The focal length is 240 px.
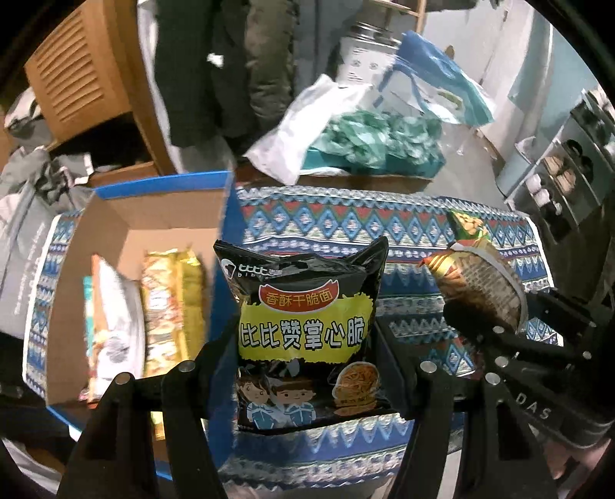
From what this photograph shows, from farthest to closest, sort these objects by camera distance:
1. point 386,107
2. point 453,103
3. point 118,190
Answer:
1. point 386,107
2. point 453,103
3. point 118,190

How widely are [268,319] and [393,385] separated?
5.8 centimetres

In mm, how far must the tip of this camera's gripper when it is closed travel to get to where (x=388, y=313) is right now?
200

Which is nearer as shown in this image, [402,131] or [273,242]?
[273,242]

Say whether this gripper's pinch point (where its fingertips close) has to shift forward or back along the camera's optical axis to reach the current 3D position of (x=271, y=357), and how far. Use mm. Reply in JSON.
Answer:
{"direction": "back", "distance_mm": 37}

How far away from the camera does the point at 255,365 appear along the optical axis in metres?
0.09

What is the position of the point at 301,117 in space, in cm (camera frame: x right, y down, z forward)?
(-1.0, -28.1, 40.8)

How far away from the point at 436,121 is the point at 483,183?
1003 millimetres

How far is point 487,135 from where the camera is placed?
1176mm

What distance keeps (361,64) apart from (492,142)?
143.0cm

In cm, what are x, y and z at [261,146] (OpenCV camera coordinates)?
(-9.7, -24.6, 46.7)

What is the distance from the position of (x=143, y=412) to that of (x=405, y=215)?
387 mm

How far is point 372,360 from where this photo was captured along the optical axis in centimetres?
9.8

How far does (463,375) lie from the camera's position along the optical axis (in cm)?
25.5

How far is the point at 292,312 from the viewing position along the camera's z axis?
0.316ft

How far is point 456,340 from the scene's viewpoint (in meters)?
0.28

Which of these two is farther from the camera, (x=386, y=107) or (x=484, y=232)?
(x=386, y=107)

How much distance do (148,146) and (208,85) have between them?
1.088ft

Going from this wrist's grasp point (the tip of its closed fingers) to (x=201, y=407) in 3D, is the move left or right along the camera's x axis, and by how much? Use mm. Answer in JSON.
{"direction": "left", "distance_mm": 33}

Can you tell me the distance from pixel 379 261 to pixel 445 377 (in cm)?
6.3

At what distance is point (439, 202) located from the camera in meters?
0.36

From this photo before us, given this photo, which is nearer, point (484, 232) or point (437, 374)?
point (437, 374)

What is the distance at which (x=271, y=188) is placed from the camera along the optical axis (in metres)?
0.34

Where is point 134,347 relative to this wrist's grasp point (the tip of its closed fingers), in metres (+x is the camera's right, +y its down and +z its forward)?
(-0.155, 0.046, 0.030)

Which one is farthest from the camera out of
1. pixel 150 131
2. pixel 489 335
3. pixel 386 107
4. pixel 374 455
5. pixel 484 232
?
pixel 150 131

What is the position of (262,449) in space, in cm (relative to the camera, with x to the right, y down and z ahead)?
(-4.8, 21.2, 19.5)

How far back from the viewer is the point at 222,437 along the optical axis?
0.17m
